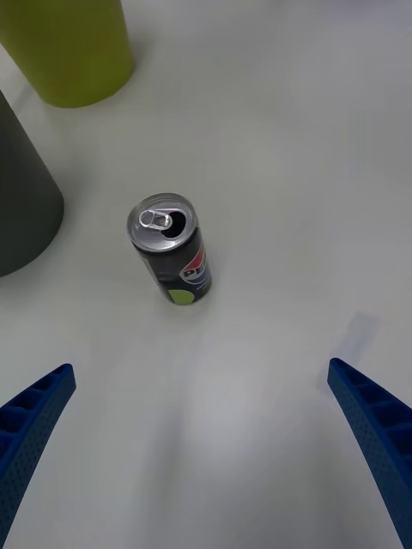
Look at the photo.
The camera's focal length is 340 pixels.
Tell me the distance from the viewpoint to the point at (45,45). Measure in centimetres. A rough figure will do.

41 centimetres

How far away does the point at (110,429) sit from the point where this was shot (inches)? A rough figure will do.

11 inches

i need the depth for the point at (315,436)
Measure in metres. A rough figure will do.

0.26 metres

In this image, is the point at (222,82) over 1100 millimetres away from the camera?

no

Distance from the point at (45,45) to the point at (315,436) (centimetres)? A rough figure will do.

51 centimetres

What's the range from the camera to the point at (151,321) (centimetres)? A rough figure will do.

32 centimetres

